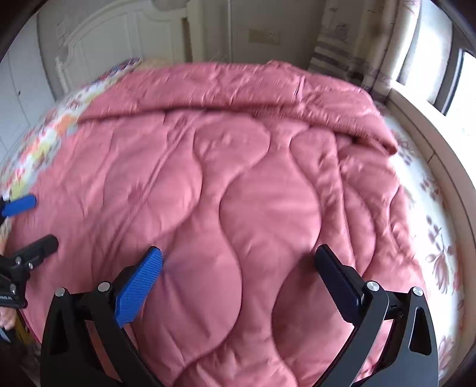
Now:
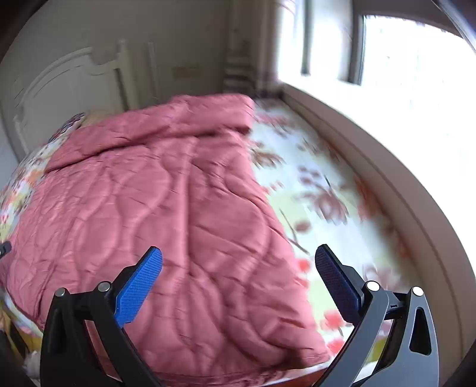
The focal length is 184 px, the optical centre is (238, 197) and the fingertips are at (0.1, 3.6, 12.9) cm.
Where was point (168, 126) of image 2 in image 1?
[296, 104]
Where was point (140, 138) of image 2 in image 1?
[248, 106]
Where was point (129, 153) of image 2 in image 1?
[229, 125]
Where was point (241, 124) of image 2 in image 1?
[390, 141]
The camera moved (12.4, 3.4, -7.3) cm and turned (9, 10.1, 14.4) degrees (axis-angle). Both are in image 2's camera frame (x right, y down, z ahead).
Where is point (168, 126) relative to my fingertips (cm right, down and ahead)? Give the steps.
Same point in image 1: (296, 104)
Lens distortion: too large to triangulate
Depth ≈ 27.5 cm
Right of the camera ≈ -11.8 cm
Down from the camera ≈ -11.7 cm
Offset = (right, down, depth) - fingertips = (-11.8, -11.7, 27.5) - (0.1, 3.6, 12.9) = (-11.9, -15.3, 14.6) cm
Between the fingers? no
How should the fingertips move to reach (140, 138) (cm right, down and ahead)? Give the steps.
Same point in image 1: (248, 106)
Lens distortion: too large to triangulate
Depth ≈ 26.8 cm
Right of the camera ≈ -16.7 cm
Down from the camera ≈ -10.0 cm
Offset = (right, down, depth) - fingertips = (-16.7, -10.0, 26.8) - (0.1, 3.6, 12.9) = (-16.8, -13.6, 13.9) cm
Between the fingers? no
